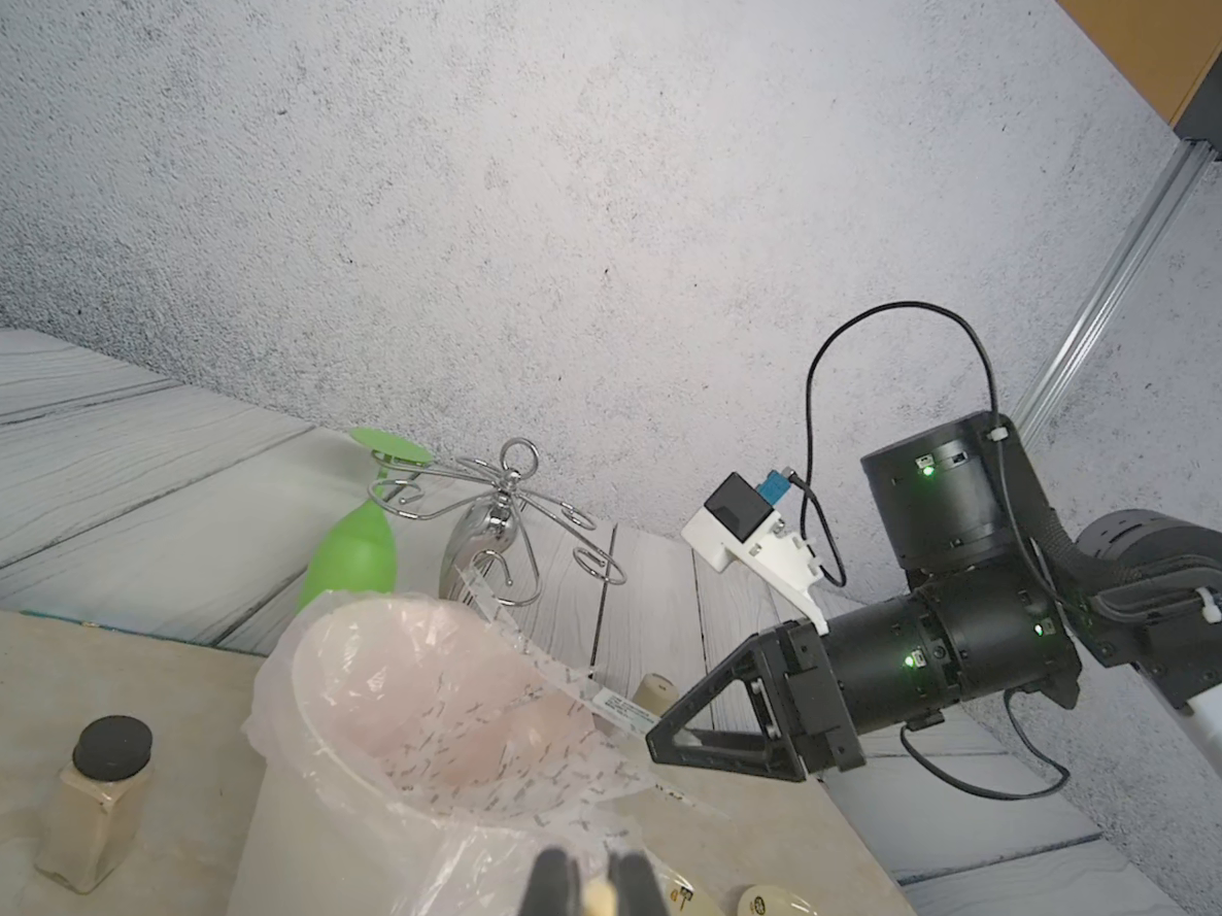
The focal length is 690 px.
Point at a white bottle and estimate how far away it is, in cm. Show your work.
Position in the image: (105, 779)
Edge pixels: (62, 883), (136, 719)
Apparent size = √((136 − 62)² + (883 − 719)²) = 180 px
Actual size ≈ 11.3 cm
Distance = focal length × actual size ÷ apparent size = 690 × 11.3 ÷ 180 = 43.3 cm
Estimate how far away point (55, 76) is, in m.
0.521
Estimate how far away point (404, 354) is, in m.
0.682
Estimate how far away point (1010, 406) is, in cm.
94.6
